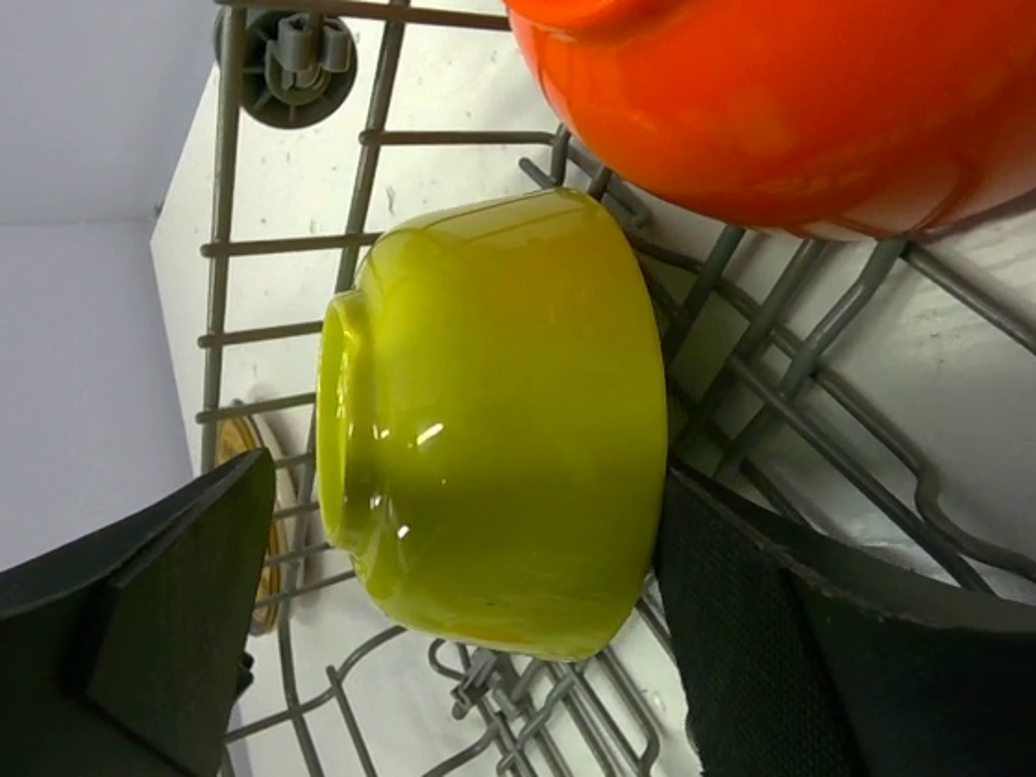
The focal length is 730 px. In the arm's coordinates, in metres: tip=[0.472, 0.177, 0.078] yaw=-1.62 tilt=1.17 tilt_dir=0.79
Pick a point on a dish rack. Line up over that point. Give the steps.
Dish rack: at (774, 419)
Where the gripper would land: (452, 443)
Offset right in the picture ≈ 0.030 m
Offset up in the picture ≈ 0.003 m
Picture right, in the arm's axes = (cos(yaw), sin(yaw)) = (cos(-1.62), sin(-1.62)) = (-0.049, -0.999)
Picture up, in the arm's axes = (-sin(yaw), cos(yaw)) = (0.999, -0.049)
Move = offset right × picture right + offset up × picture up = 0.030 × (-0.049, -0.999) + 0.003 × (0.999, -0.049) = (0.002, -0.030) m
Target = tip + move = (0.472, 0.177) + (0.002, -0.030) = (0.474, 0.147) m
Length of the move = √(0.002² + (-0.030)²) = 0.030 m
Already lined up (within 0.02 m)? 0.030 ≥ 0.02, so no
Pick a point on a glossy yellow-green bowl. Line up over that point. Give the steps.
Glossy yellow-green bowl: at (491, 391)
Where the gripper would land: (452, 443)
Offset right in the picture ≈ 0.028 m
Offset up in the picture ≈ 0.018 m
Picture right, in the arm's axes = (cos(yaw), sin(yaw)) = (cos(-1.62), sin(-1.62)) = (-0.049, -0.999)
Picture up, in the arm's axes = (-sin(yaw), cos(yaw)) = (0.999, -0.049)
Move = offset right × picture right + offset up × picture up = 0.028 × (-0.049, -0.999) + 0.018 × (0.999, -0.049) = (0.017, -0.029) m
Target = tip + move = (0.472, 0.177) + (0.017, -0.029) = (0.489, 0.148) m
Length of the move = √(0.017² + (-0.029)²) = 0.034 m
Already lined up (within 0.02 m)? 0.034 ≥ 0.02, so no
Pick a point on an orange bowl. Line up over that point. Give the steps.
Orange bowl: at (807, 67)
Where the gripper would land: (452, 443)
Offset right in the picture ≈ 0.066 m
Offset up in the picture ≈ 0.064 m
Picture right, in the arm's axes = (cos(yaw), sin(yaw)) = (cos(-1.62), sin(-1.62)) = (-0.049, -0.999)
Picture up, in the arm's axes = (-sin(yaw), cos(yaw)) = (0.999, -0.049)
Move = offset right × picture right + offset up × picture up = 0.066 × (-0.049, -0.999) + 0.064 × (0.999, -0.049) = (0.061, -0.069) m
Target = tip + move = (0.472, 0.177) + (0.061, -0.069) = (0.533, 0.108) m
Length of the move = √(0.061² + (-0.069)²) = 0.092 m
Already lined up (within 0.02 m)? 0.092 ≥ 0.02, so no
